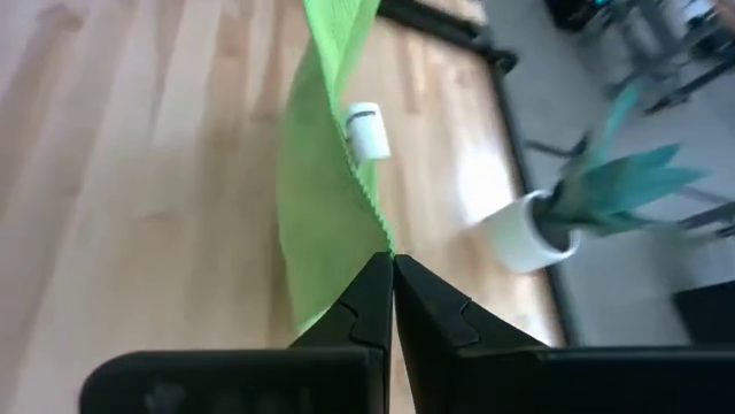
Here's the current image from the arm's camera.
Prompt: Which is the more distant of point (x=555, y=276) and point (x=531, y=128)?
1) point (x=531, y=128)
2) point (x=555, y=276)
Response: 1)

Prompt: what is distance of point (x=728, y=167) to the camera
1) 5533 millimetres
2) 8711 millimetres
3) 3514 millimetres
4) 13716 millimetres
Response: 3)

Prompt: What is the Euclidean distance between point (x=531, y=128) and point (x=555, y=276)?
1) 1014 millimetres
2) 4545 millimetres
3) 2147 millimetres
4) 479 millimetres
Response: 3)

